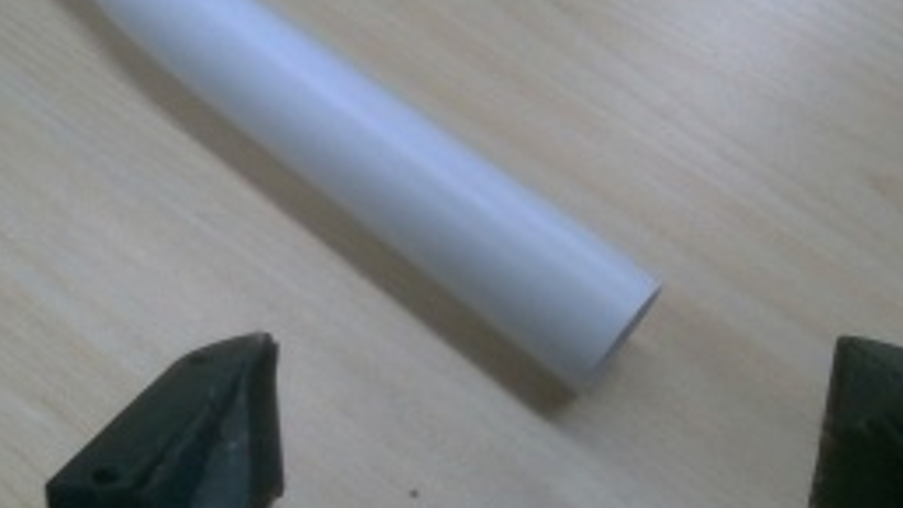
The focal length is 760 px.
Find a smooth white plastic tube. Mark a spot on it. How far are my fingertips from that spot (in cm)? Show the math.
Where the fingertips would meet: at (537, 384), depth ≈ 11.2 cm
Smooth white plastic tube: at (544, 282), depth ≈ 13.6 cm
Forward = object depth − fingertip depth = 13.6 − 11.2 = 2.4 cm
Right of the fingertips ≈ 0.3 cm
Down from the fingertips ≈ -1.6 cm
Distance = √(forward² + right² + down²) = √(2.4² + 0.3² + (-1.6)²) = 2.9 cm
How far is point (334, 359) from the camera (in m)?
0.15
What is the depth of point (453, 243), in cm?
14.3
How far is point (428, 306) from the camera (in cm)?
16.3
